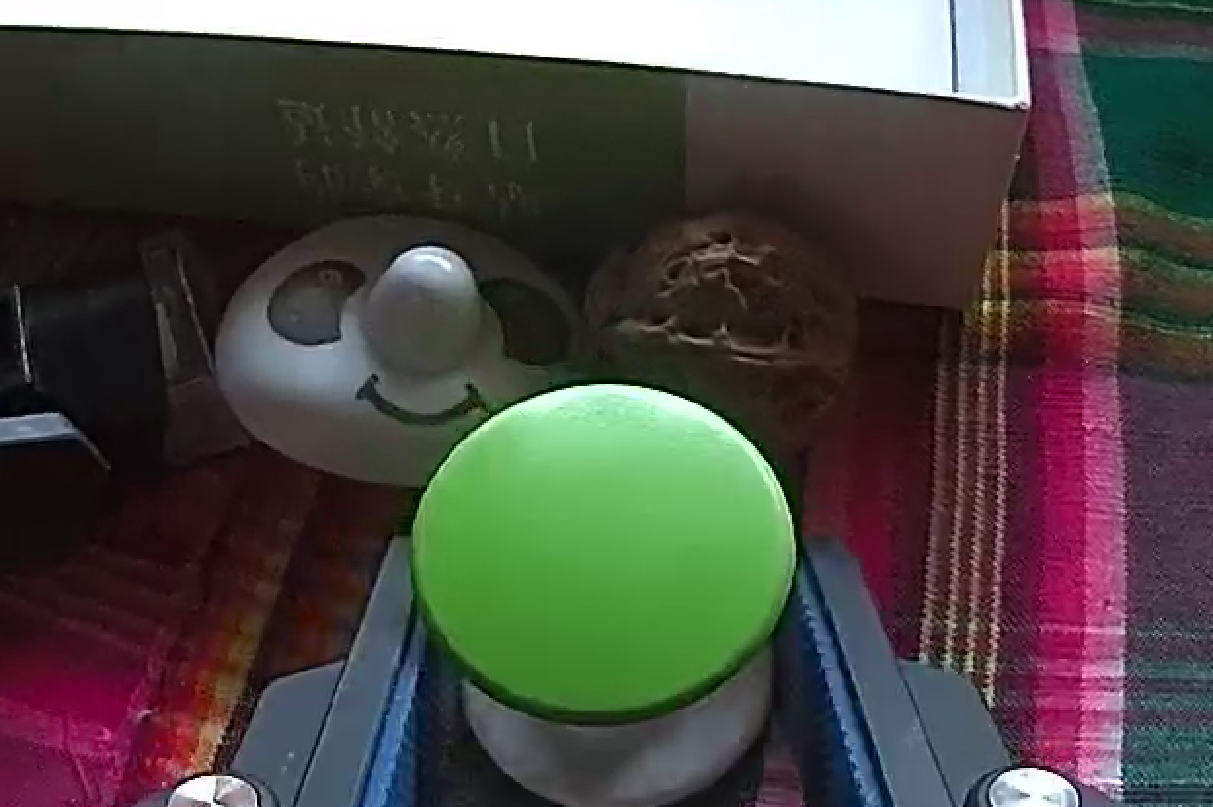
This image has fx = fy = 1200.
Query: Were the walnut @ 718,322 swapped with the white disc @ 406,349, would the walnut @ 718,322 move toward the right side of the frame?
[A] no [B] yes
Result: A
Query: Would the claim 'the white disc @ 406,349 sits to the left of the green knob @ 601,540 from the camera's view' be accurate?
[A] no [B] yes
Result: B
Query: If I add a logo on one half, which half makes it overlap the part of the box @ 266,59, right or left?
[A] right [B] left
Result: B
